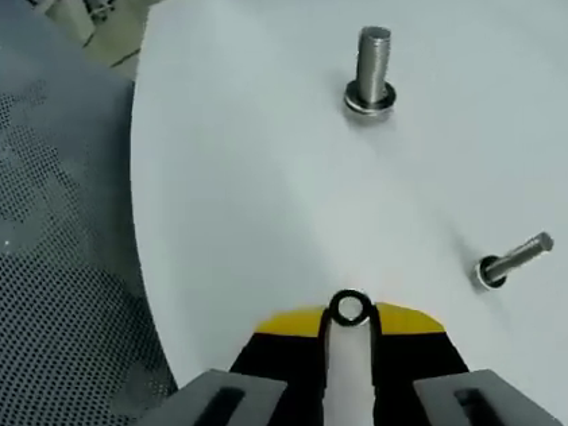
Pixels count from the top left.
The distance from the camera to point <120, 41> exceeds that to point <190, 42> by 189.3 centimeters.
Point <547, 228> has a depth from the camera of 12.9 centimeters.
Measured from the camera, the closer of point <227, 24> and point <316, 139> is point <316, 139>.
As for point <476, 356> and point <564, 61>, the farther away is point <564, 61>.
Measured in 3D, the distance from point <564, 61> to point <227, 24> is 43.5 centimeters.
